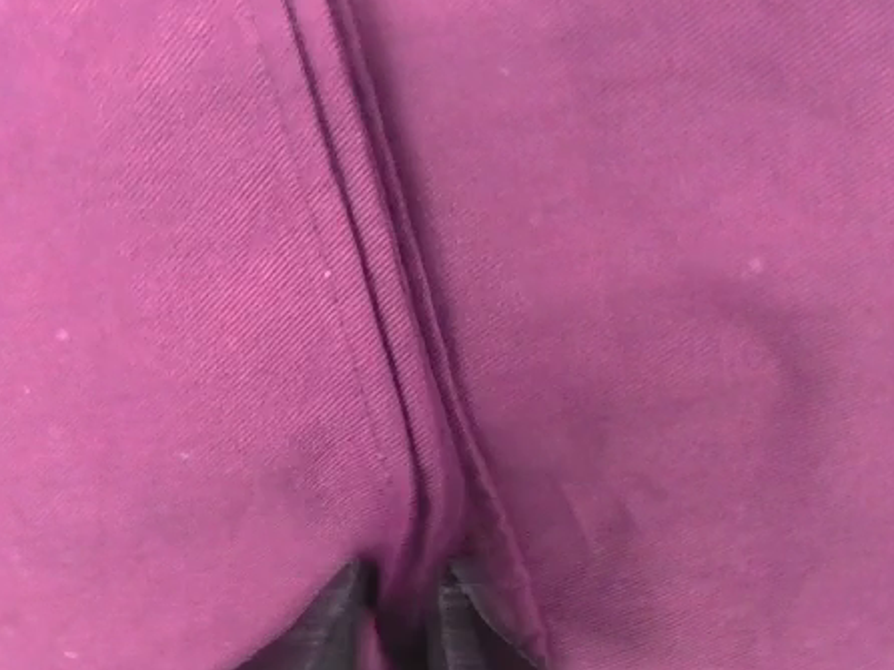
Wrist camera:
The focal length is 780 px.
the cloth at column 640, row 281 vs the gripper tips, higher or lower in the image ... higher
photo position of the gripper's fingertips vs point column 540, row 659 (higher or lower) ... higher
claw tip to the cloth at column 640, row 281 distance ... 68 millimeters
